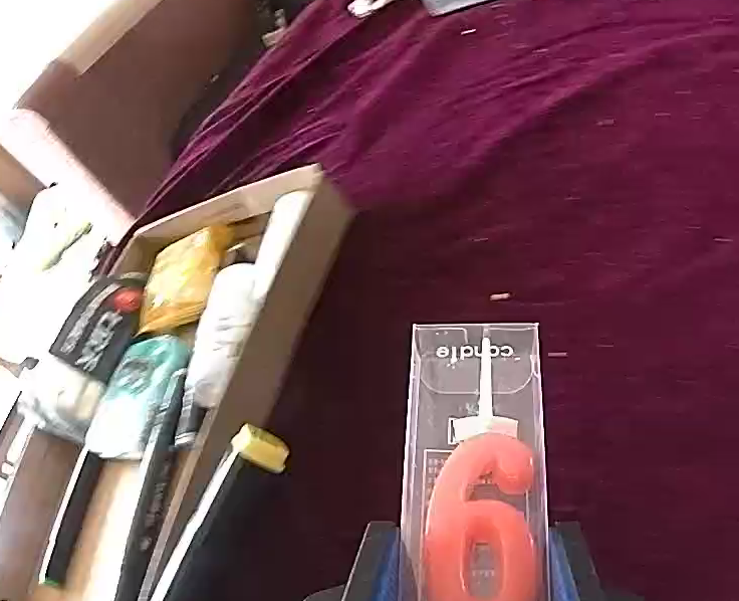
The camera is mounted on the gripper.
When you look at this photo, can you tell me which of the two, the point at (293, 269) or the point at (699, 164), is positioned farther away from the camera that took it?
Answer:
The farther one is the point at (293, 269).
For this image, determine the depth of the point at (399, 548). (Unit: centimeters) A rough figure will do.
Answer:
Somewhere near 11 cm.
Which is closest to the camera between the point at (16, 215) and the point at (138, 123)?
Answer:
The point at (138, 123) is nearer the lens.
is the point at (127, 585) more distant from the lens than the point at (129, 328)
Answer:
No
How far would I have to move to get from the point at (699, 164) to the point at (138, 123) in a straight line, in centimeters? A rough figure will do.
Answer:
roughly 143 cm
